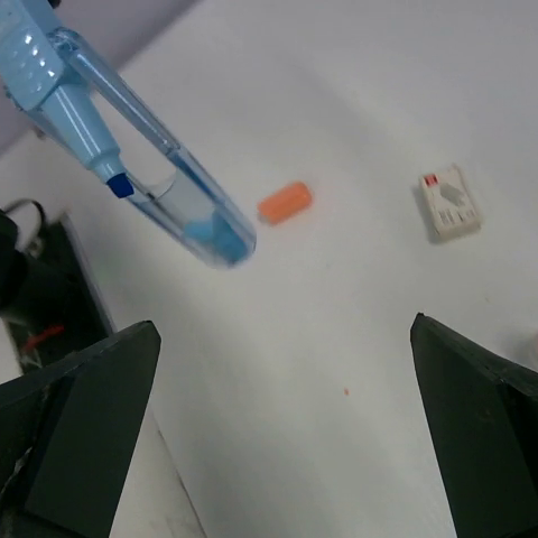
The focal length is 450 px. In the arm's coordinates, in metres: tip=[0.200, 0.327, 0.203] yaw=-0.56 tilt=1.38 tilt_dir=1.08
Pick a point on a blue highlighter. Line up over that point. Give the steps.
Blue highlighter: at (48, 67)
Where the gripper would land: (387, 416)
Gap right in the image ~ -0.028 m
Gap up in the image ~ 0.043 m
Image right, in the arm's axes = (cos(yaw), sin(yaw)) = (cos(-0.56), sin(-0.56)) = (0.847, -0.531)
Image up, in the arm's axes = (-sin(yaw), cos(yaw)) = (0.531, 0.847)
Move = gap right * image right + gap up * image up = -0.028 * (0.847, -0.531) + 0.043 * (0.531, 0.847) = (-0.001, 0.051) m
Target = tip + move = (0.200, 0.327) + (-0.001, 0.051) = (0.199, 0.378) m
Length of the move = sqrt((-0.001)**2 + 0.051**2) = 0.051 m
Lined up to begin with (within 0.02 m)? 0.051 >= 0.02, so no
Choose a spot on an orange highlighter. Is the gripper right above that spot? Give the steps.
Orange highlighter: at (293, 198)
Where the gripper would land: (387, 416)
Gap right in the image ~ -0.056 m
Gap up in the image ~ 0.176 m
Image right, in the arm's axes = (cos(yaw), sin(yaw)) = (cos(-0.56), sin(-0.56)) = (0.847, -0.531)
Image up, in the arm's axes = (-sin(yaw), cos(yaw)) = (0.531, 0.847)
Move = gap right * image right + gap up * image up = -0.056 * (0.847, -0.531) + 0.176 * (0.531, 0.847) = (0.046, 0.179) m
Target = tip + move = (0.200, 0.327) + (0.046, 0.179) = (0.246, 0.506) m
Length of the move = sqrt(0.046**2 + 0.179**2) = 0.185 m
Lined up (within 0.02 m)? 0.185 >= 0.02, so no
